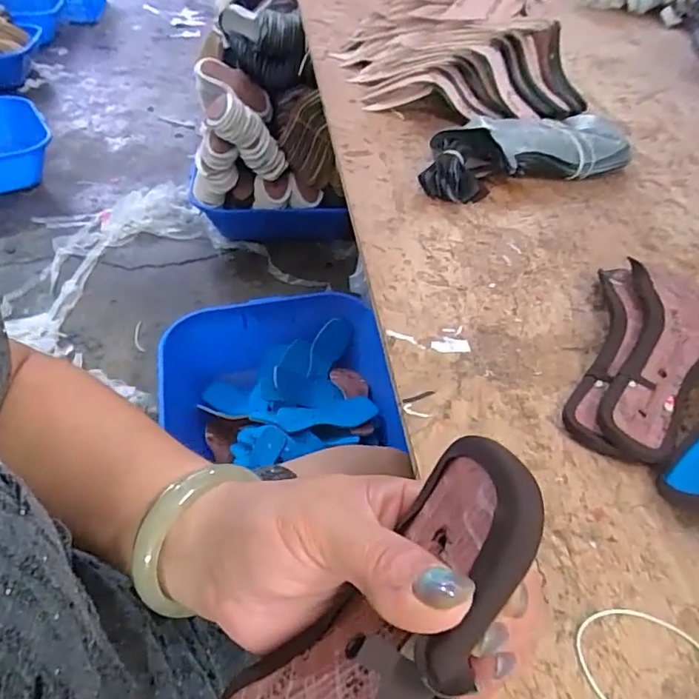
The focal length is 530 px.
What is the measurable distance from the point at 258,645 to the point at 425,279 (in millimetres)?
388

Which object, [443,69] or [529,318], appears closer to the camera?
[529,318]

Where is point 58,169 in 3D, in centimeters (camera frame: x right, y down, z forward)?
(-118.0, -73.0, 213.1)

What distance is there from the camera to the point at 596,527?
35.2cm

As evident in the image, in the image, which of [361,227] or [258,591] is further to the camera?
[361,227]

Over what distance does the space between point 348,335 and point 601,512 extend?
97.9cm

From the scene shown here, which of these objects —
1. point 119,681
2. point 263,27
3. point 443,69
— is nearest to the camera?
point 119,681

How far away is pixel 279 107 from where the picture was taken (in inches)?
63.47

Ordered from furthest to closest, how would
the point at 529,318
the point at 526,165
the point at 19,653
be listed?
the point at 526,165, the point at 529,318, the point at 19,653

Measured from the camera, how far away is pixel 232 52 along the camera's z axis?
1605 mm

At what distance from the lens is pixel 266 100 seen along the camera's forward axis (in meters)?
1.556

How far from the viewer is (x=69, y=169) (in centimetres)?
210.8

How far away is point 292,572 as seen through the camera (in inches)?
7.11

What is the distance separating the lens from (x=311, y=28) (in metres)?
1.180

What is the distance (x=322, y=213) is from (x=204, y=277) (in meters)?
0.411

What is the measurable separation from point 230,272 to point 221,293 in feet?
0.366

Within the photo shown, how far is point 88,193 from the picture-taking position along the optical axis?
194.6cm

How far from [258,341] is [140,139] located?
1.480 m

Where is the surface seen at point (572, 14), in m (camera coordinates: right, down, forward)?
(0.560, -0.844, 1.325)

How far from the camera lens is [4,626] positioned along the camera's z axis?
168 millimetres

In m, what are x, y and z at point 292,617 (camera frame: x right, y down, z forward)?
(-0.022, 0.102, 0.200)

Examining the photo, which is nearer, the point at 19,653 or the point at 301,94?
the point at 19,653

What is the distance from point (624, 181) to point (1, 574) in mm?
770
